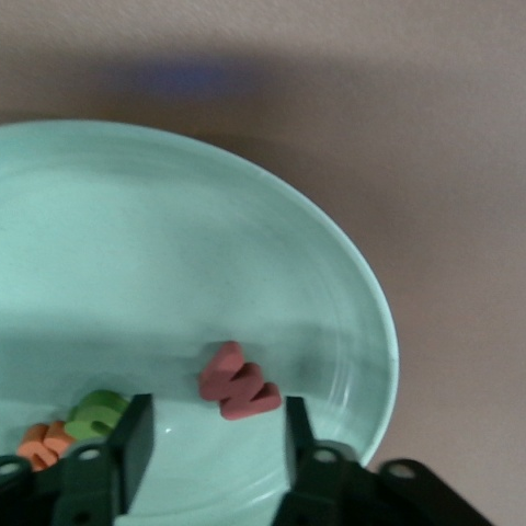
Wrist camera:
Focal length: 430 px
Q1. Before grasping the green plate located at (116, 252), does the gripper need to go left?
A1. yes

